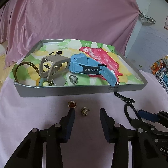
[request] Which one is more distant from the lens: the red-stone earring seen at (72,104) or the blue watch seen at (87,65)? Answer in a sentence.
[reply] Comparing the red-stone earring seen at (72,104) with the blue watch seen at (87,65), the object at greater depth is the blue watch.
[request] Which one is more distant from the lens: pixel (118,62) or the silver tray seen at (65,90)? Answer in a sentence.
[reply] Comparing pixel (118,62) with the silver tray seen at (65,90), the object at greater depth is pixel (118,62).
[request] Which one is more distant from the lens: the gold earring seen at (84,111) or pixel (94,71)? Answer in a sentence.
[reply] Comparing the gold earring seen at (84,111) with pixel (94,71), the object at greater depth is pixel (94,71).
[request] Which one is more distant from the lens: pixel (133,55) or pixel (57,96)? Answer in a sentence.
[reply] Comparing pixel (133,55) with pixel (57,96), the object at greater depth is pixel (133,55).
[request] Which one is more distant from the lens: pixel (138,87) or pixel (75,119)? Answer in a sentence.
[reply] Comparing pixel (138,87) with pixel (75,119), the object at greater depth is pixel (138,87).
